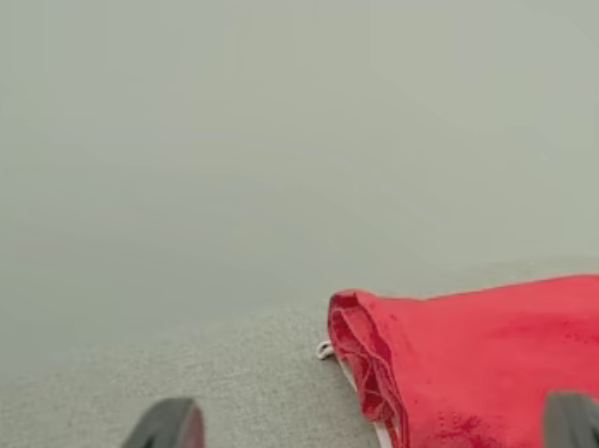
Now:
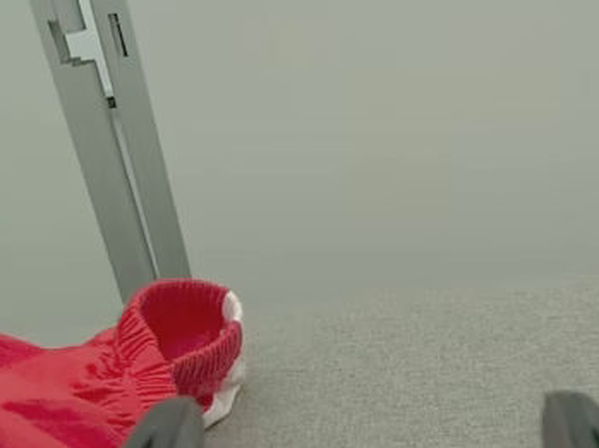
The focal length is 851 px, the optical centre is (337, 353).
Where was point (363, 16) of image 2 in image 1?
[5, 66]
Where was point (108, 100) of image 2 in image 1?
out of view
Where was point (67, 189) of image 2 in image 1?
out of view
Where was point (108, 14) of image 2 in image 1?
out of view
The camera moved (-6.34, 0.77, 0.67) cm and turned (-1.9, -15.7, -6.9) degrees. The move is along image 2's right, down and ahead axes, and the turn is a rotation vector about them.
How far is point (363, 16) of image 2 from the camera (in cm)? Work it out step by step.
Same point in image 1: (5, 66)
Lens distortion: small
With the camera's turn undone = (5, 66) rotated by (1.9, 15.7, 6.9) degrees = (286, 30)
Shift in x = 286 − 363 = -77 px
Pixels from centre = 286 − 337 = -51 px
Depth = (focal length × move right − pixels from centre × move ahead) / shift = (851 × (-6.34) − (-51) × 0.67) / (-77) = (-5395.34 − (-34.17)) / (-77) = -5361.17 / (-77) = 69.6 cm
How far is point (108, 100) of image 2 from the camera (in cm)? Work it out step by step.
Same point in image 1: out of view, so can't triangulate
Depth ≈ 74.4 cm
